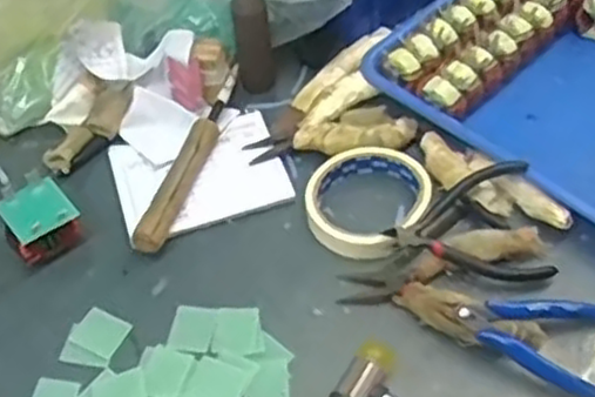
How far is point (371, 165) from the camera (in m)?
0.61
